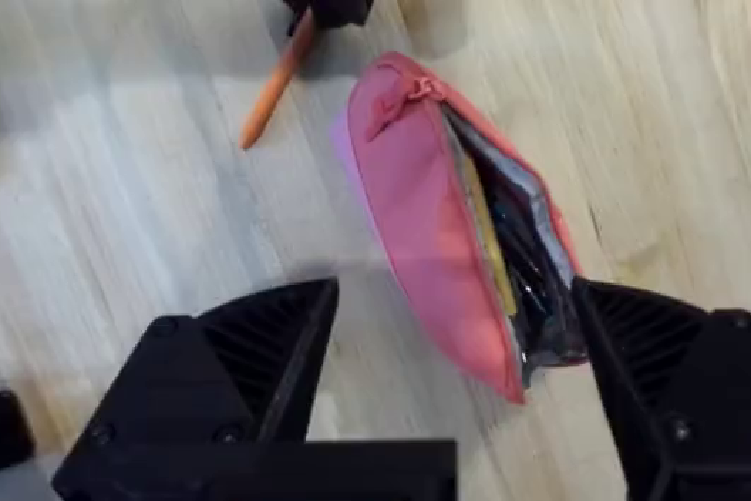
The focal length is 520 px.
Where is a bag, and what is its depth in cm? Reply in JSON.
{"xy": [465, 218], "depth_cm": 30.1}
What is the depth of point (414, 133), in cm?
29.5
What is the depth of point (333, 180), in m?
0.363
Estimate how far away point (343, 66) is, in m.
0.364
